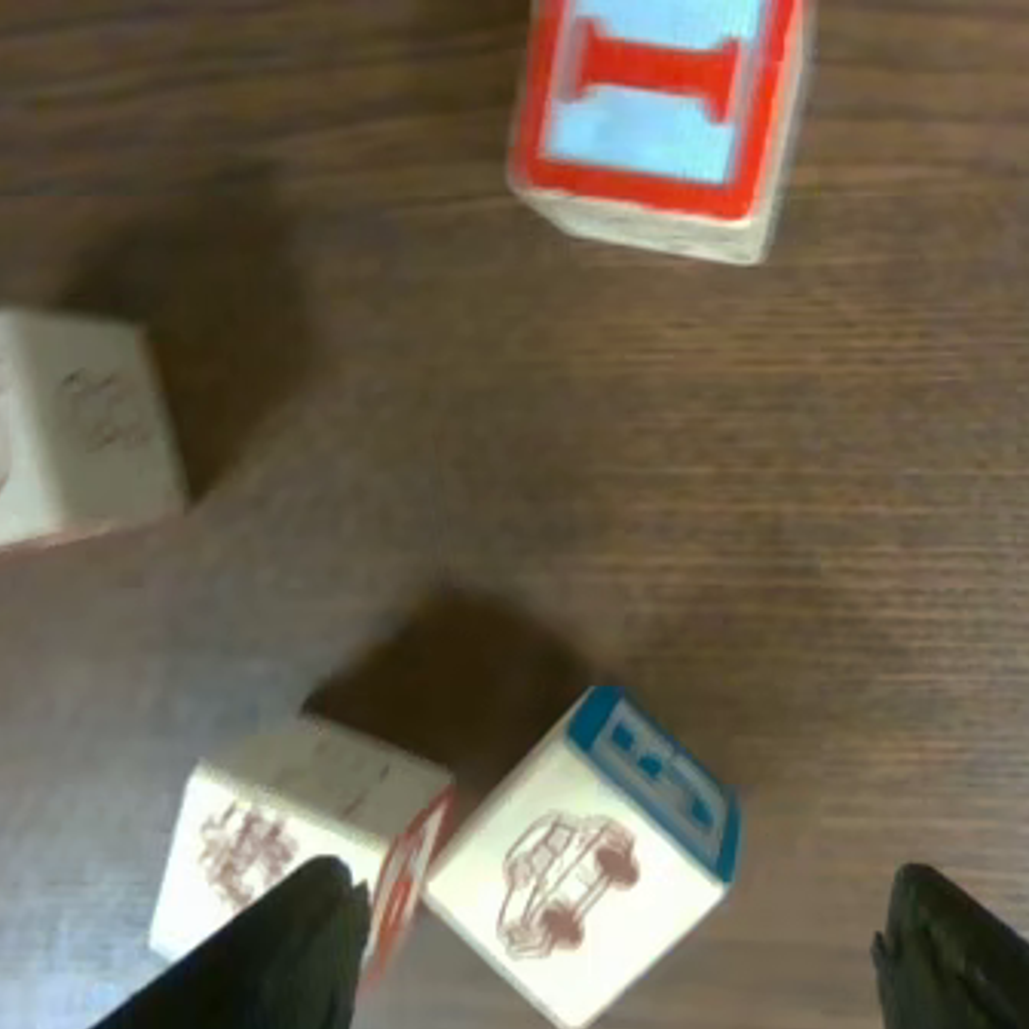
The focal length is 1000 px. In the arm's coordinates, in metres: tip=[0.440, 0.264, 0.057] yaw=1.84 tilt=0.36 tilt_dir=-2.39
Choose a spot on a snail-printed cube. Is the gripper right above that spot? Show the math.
Snail-printed cube: pixel (1, 408)
Going straight down, the gripper lands at: (664, 785)
Gap right in the picture ≈ -0.090 m
Gap up in the picture ≈ 0.049 m
Picture right, in the arm's axes = (cos(yaw), sin(yaw)) = (cos(1.84), sin(1.84)) = (-0.266, 0.964)
Picture up, in the arm's axes = (-sin(yaw), cos(yaw)) = (-0.964, -0.266)
Move = gap right × picture right + gap up × picture up = -0.090 × (-0.266, 0.964) + 0.049 × (-0.964, -0.266) = (-0.023, -0.100) m
Goal = tip + move = (0.440, 0.264) + (-0.023, -0.100) = (0.417, 0.164) m
Length of the move = √((-0.023)² + (-0.100)²) = 0.103 m
Lined up (within 0.02 m)? 0.103 ≥ 0.02, so no
